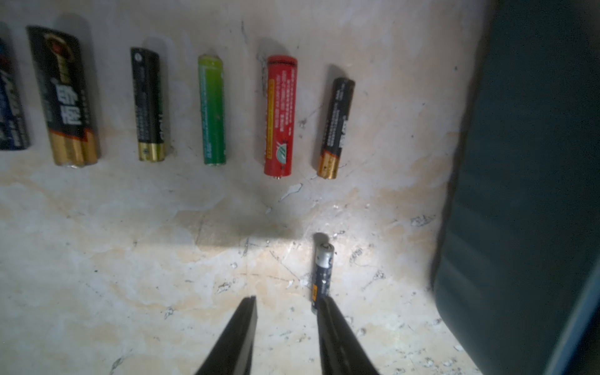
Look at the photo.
Input: Work out how far left or right the small black-and-copper battery at (338, 113) is from the claw. Roughly is fine.
Output: About 21 mm to the right, I think.
Input: In the photo, does the slim black battery at (323, 257) appear to the left of the hand? Write 1 for yes and 0 for no.
Output: 0
Input: To line the tool tip up with the small black-and-copper battery at (338, 113), do you move up or down in the image?
Output: Up in the wrist-cam view.
Input: Is the slim black battery at (323, 257) higher or lower than the gripper's aim point in the wrist camera, and by what distance? Roughly is fine.
Output: Move 4 mm up.
Input: How much more must the gripper move forward for its fingers to be level with the small black-and-copper battery at (338, 113)? Roughly is fine.
Output: The small black-and-copper battery at (338, 113) is 37 mm ahead.
